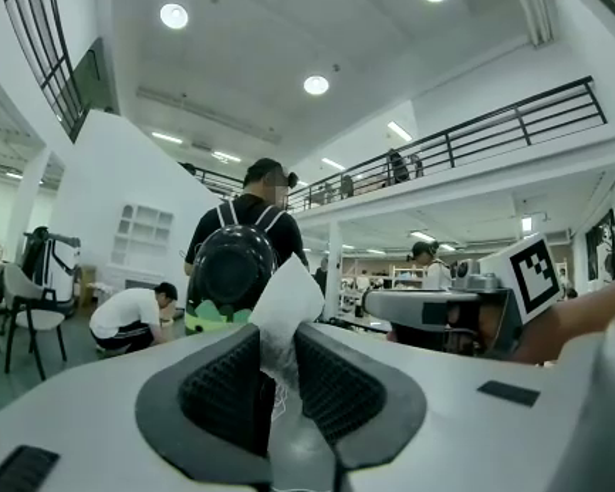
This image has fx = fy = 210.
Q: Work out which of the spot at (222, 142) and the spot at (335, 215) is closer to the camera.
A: the spot at (335, 215)
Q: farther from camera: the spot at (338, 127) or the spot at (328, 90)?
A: the spot at (338, 127)
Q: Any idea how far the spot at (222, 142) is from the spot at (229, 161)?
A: 1.65 m
